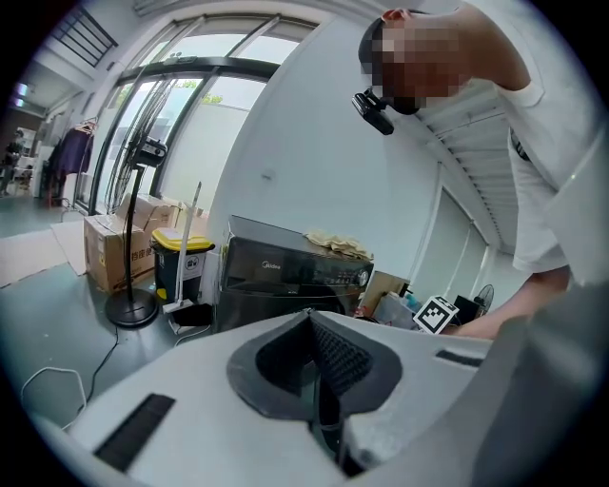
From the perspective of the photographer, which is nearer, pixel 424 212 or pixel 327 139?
pixel 327 139

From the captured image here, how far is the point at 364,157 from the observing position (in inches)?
49.52

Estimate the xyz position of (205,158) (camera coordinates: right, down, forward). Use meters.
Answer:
(-1.113, -0.919, 1.268)

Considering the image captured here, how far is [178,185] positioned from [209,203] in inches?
19.41

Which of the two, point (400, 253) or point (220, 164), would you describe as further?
point (400, 253)

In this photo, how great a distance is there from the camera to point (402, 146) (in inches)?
51.45

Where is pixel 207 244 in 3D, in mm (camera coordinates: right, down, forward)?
(-765, 30, 999)

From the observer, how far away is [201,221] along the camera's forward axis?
128.9 centimetres

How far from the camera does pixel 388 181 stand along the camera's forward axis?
1347 millimetres

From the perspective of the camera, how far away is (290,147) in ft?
3.711

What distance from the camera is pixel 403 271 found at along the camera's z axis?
5.244ft

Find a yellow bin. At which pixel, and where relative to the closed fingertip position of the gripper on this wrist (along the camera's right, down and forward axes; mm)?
(197,269), offset (-857, 171, 852)

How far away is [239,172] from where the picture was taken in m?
1.094

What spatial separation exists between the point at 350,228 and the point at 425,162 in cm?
144.9

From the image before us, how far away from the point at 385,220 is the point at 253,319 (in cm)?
152.6

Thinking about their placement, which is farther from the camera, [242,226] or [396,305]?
[396,305]

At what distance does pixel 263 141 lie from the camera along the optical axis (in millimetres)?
1079

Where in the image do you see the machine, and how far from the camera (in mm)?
[286,271], 377 mm

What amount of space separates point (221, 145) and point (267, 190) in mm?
877

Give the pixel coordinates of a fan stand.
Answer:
(128,243)
